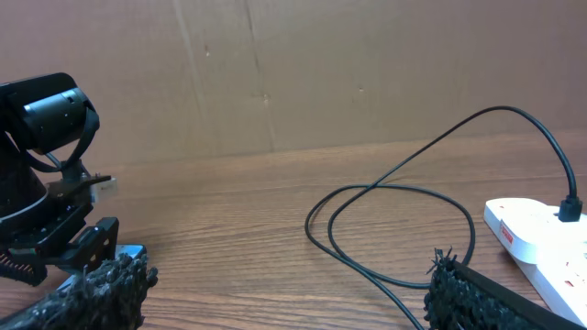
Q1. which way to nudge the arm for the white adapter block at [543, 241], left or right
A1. Easy: right.

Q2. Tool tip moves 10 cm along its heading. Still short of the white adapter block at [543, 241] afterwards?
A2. Yes

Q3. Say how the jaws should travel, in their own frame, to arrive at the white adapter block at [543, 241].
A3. You'd move 21.9 cm to the right, 9.7 cm down and 13.5 cm forward.

